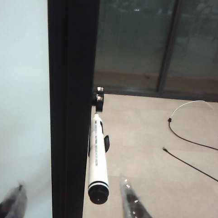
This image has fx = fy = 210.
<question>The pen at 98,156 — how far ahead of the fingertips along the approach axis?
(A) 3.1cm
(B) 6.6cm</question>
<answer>B</answer>
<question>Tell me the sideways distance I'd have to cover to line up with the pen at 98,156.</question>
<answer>1.2cm to the right.</answer>
